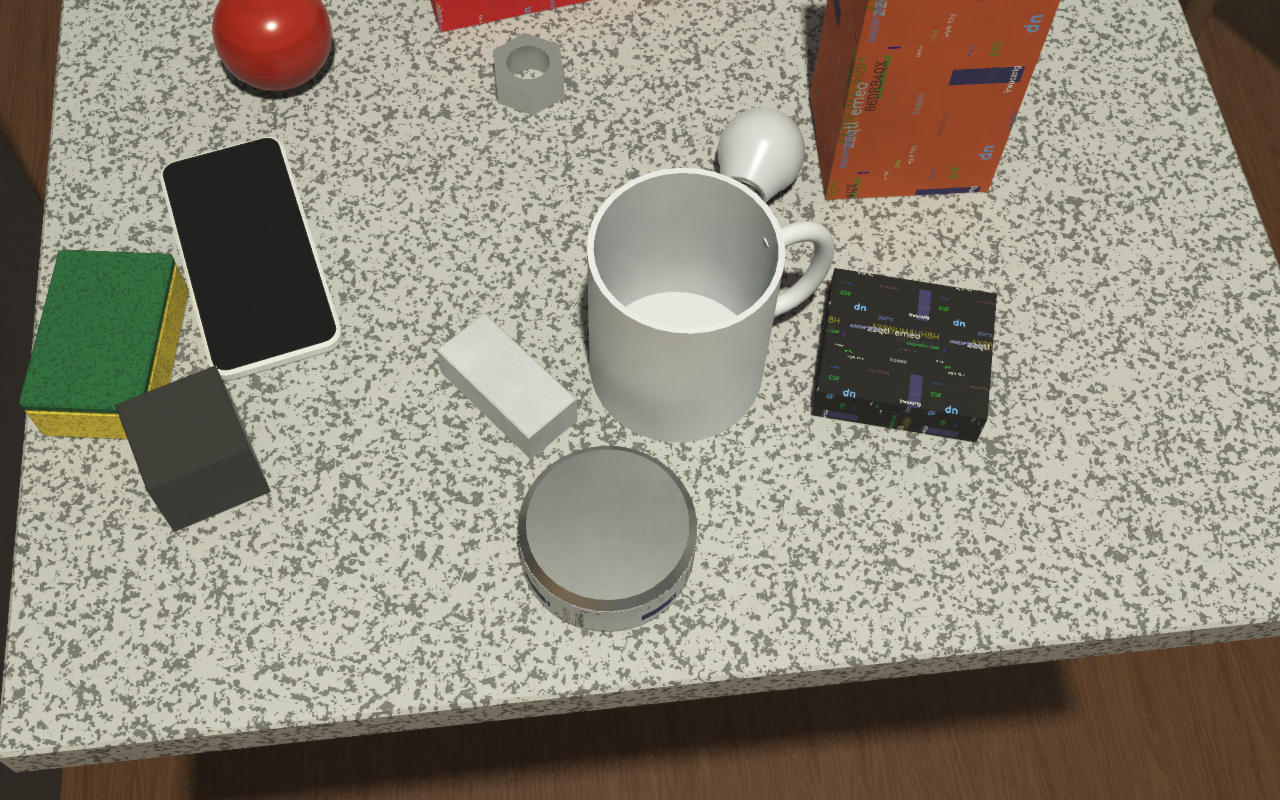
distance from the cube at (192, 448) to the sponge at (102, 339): 90 millimeters
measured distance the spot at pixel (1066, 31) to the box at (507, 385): 415 millimeters
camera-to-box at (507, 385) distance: 744 millimeters
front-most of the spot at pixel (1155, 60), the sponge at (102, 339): the sponge at (102, 339)
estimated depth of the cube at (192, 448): 697 millimeters
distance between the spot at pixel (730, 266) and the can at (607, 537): 159 millimeters
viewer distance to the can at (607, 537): 696 millimeters
